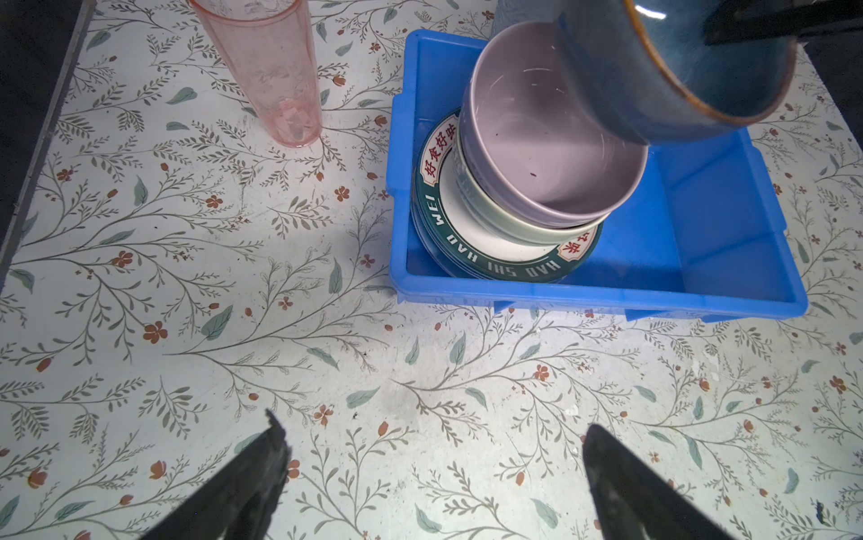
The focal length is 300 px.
Q: If the goal is to move the gripper away from the green bowl at x=510, y=227, is the correct sideways direction left or right?
A: left
Q: is the plastic bin at x=690, y=255 right of your jaws?
A: yes
Q: The pink tumbler at x=259, y=32: move left or right to align with the gripper?
A: right
Q: If the camera-carrying gripper advances 40 cm, do the fingertips travel past the point even with the pink tumbler at x=259, y=32?
A: yes
Q: When the plastic bin at x=690, y=255 is moved over to the pink tumbler at x=259, y=32, does it end up farther from the camera or closer to it?
A: closer
Q: Would a 8 cm advance of the gripper leave its fingertips short of the spot where they're even with the green bowl at x=510, y=227?
A: yes
